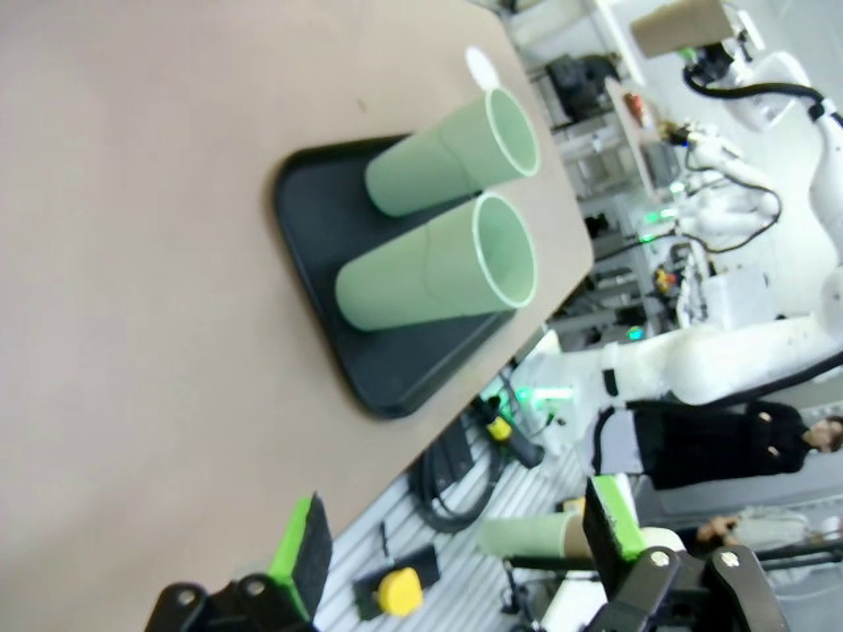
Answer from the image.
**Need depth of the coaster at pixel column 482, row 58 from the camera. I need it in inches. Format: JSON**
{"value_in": 30.0}

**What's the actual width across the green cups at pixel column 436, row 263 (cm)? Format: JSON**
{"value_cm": 7.3}

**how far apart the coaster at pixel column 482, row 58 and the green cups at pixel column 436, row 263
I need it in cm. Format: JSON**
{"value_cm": 61.4}

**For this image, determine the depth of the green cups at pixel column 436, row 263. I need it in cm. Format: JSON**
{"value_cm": 33.5}

